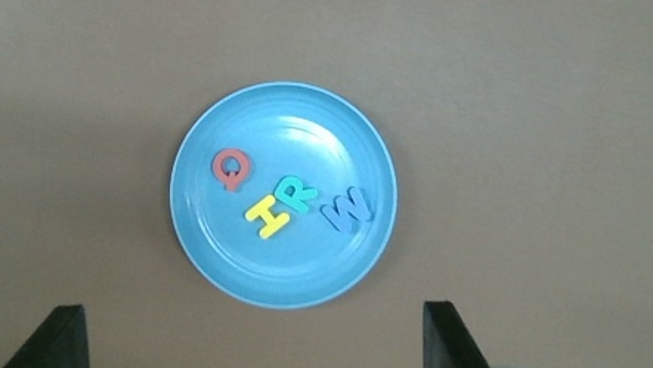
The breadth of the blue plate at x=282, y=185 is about 7.7 in.
